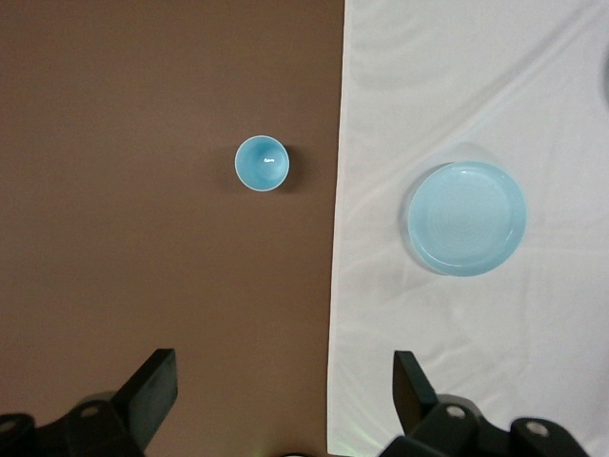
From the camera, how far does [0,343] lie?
26.22 inches

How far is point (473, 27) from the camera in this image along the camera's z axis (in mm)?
549

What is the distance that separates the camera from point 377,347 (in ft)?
2.090

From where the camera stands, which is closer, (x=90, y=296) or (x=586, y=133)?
(x=586, y=133)

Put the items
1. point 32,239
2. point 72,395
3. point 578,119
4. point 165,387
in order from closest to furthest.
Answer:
1. point 165,387
2. point 578,119
3. point 32,239
4. point 72,395

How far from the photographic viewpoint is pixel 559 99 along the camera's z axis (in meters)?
0.560

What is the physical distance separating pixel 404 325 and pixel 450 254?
142 millimetres

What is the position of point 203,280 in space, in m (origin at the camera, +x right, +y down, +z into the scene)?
(-0.179, 0.082, 0.631)

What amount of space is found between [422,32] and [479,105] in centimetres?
14.0

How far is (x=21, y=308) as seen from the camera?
65.4cm

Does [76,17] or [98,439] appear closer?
[98,439]

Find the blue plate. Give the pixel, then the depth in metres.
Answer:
[465, 217], 0.591 metres

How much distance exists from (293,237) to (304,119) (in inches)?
7.49

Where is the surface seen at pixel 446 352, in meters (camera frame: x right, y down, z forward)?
(0.240, 0.207, 0.633)

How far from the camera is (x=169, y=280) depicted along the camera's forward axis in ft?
2.080

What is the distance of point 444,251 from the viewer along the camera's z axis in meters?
0.599

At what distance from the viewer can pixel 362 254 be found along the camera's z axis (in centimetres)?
61.1

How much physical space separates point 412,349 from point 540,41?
1.720ft
